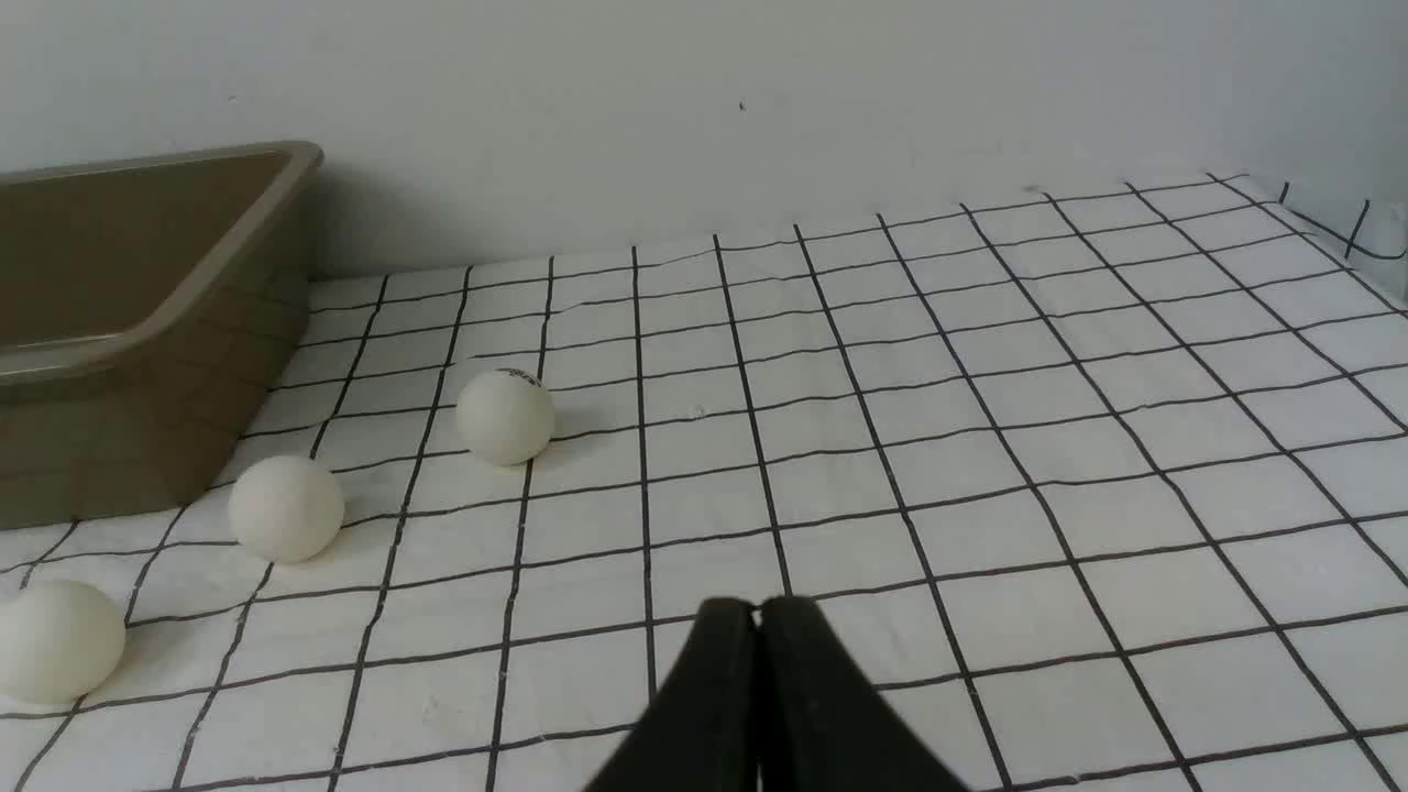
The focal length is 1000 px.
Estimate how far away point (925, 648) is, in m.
0.314
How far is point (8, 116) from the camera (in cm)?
53.3
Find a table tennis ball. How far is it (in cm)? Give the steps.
Pixel: (61, 623)
Edges: (62, 581), (62, 703)
Span in pixels = 703 - 581 = 122 px
True span ≈ 4.0 cm
Distance from the camera = focal length × true span / span in pixels = 1000 × 4.0 / 122 = 32.8 cm
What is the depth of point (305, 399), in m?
0.485
